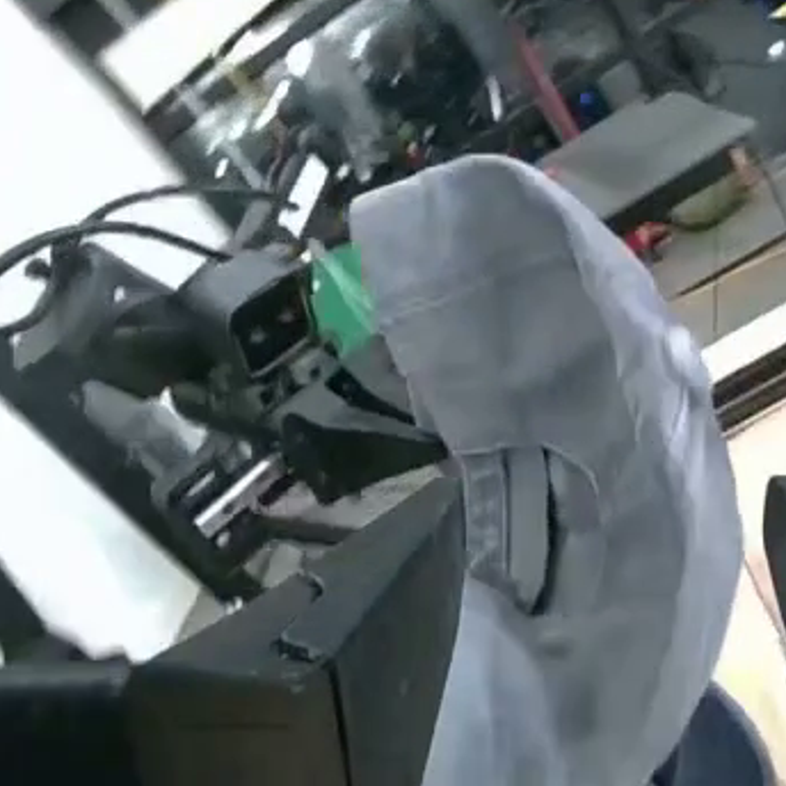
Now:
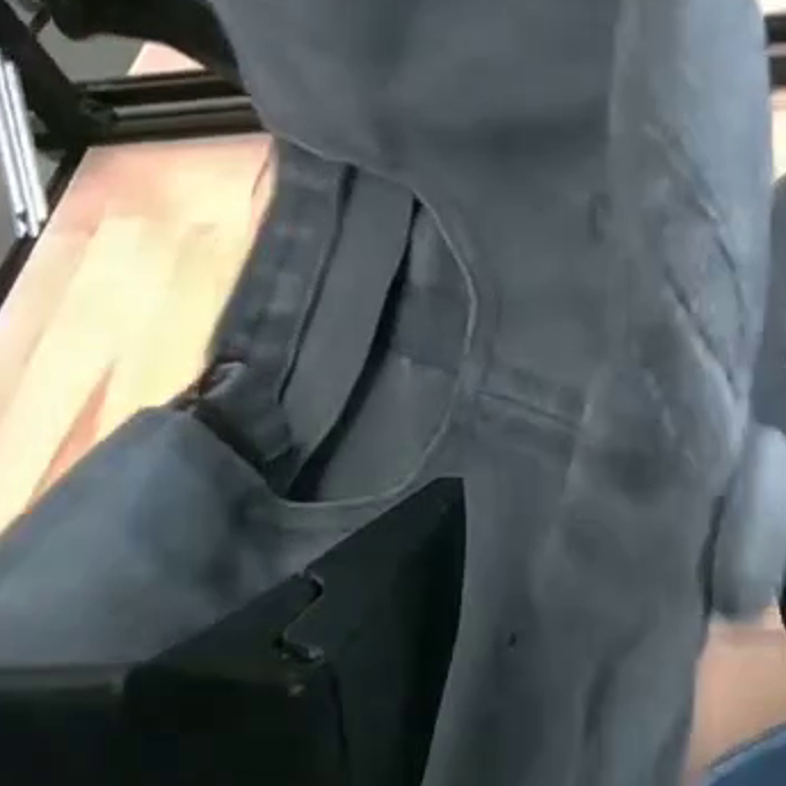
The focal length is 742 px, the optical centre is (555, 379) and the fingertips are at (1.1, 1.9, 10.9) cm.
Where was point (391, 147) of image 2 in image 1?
[522, 421]
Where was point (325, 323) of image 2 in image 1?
[517, 545]
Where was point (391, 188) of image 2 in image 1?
[529, 452]
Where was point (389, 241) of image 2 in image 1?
[538, 486]
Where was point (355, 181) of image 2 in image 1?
[508, 457]
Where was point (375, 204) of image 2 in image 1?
[523, 468]
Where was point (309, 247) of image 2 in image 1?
[495, 510]
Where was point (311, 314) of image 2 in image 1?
[509, 545]
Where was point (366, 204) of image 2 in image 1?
[518, 470]
